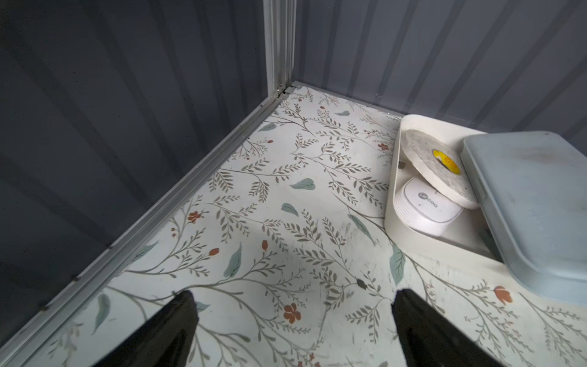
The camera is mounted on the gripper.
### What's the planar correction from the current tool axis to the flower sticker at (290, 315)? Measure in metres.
0.002 left, 0.085 down

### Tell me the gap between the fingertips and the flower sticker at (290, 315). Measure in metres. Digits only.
0.097

